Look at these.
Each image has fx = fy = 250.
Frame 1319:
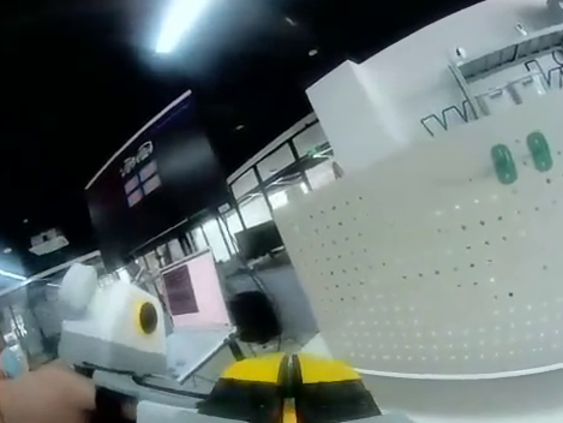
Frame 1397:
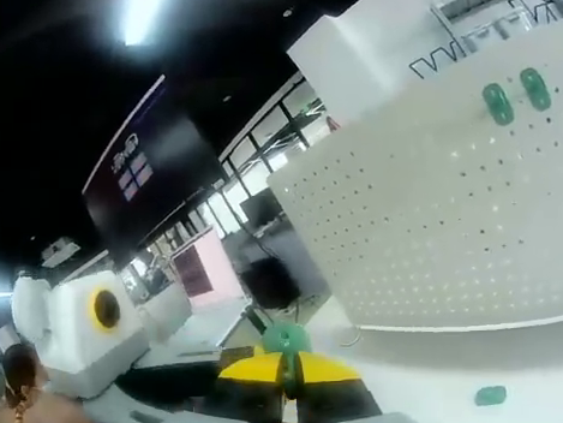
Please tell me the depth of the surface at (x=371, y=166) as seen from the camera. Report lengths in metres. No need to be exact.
Approximately 0.3 meters
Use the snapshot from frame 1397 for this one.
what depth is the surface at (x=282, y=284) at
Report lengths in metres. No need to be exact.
Approximately 2.6 meters
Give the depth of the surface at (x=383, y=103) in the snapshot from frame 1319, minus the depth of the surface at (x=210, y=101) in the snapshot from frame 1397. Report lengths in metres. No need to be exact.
-0.7 meters
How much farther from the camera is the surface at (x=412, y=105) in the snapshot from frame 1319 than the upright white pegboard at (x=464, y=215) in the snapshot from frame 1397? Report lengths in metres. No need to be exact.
2.1 meters
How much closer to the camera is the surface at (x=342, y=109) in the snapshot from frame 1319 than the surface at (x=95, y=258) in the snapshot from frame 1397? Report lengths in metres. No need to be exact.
2.1 meters
